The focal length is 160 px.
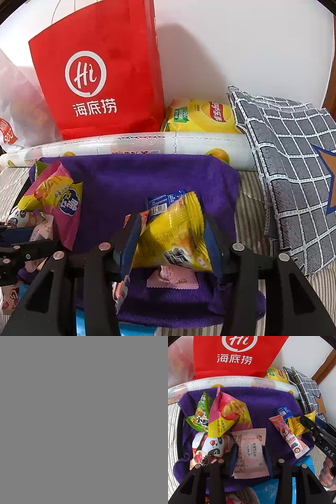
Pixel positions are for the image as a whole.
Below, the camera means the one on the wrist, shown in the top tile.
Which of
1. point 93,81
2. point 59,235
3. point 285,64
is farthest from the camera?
point 285,64

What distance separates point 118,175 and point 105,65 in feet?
0.565

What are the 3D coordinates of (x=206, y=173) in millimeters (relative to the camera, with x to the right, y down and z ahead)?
(51, 7, 206)

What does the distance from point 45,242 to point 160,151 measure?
7.39 inches

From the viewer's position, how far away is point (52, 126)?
0.975 ft

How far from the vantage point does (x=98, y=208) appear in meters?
0.204

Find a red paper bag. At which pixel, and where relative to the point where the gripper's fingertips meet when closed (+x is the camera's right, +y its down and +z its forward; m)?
(101, 77), offset (-0.107, -0.184, 0.074)

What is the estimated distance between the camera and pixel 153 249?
9.0 centimetres

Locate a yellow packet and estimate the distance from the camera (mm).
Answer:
[176,237], 83 mm

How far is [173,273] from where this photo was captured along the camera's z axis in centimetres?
12.5

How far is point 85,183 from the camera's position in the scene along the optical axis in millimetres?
234

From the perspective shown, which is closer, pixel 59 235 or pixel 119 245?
pixel 119 245

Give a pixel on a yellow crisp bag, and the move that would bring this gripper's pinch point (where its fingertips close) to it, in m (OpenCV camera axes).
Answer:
(202, 116), offset (0.060, -0.141, 0.157)

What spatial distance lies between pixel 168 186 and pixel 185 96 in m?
0.226

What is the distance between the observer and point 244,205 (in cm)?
20.4

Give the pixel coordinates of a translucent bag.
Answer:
(0, 103)

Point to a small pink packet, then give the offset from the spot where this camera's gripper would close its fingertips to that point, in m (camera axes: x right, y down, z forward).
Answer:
(173,278), offset (0.001, 0.060, -0.004)

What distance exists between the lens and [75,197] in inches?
7.27

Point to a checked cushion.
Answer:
(297, 167)

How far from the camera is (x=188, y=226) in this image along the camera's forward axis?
3.31 inches

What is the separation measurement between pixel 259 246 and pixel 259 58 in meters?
0.360

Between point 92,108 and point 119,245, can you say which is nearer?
point 119,245

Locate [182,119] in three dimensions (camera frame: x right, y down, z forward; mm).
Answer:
(27, -87, 274)
